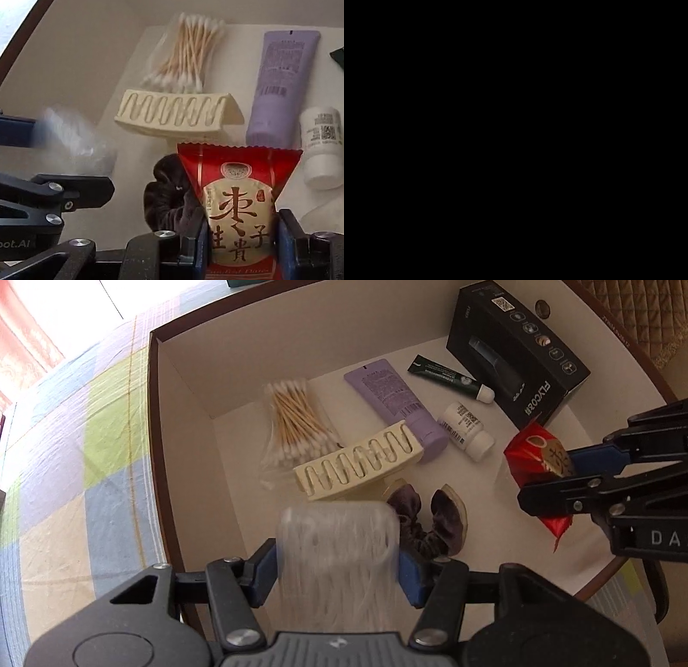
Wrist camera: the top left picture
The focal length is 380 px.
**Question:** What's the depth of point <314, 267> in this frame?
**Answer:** 3.6 in.

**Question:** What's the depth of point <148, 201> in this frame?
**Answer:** 10.0 in.

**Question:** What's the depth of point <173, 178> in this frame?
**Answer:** 9.8 in.

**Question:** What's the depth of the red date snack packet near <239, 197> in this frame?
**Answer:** 5.3 in.

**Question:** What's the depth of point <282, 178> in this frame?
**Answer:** 5.4 in.

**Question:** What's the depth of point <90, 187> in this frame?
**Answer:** 8.0 in.

